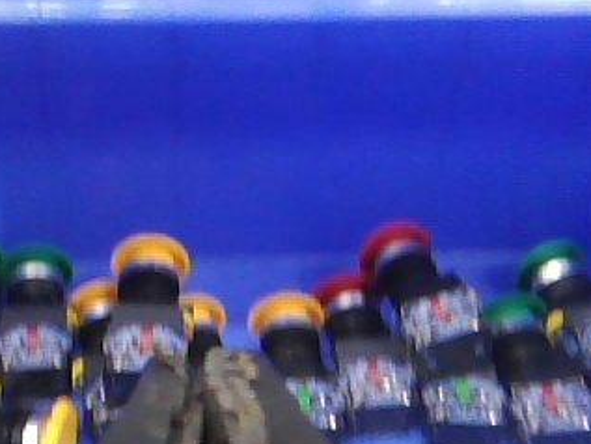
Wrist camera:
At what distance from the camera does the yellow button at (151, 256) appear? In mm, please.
434 millimetres
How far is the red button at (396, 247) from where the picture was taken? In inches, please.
18.2 inches
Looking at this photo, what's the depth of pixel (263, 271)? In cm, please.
51.6 centimetres
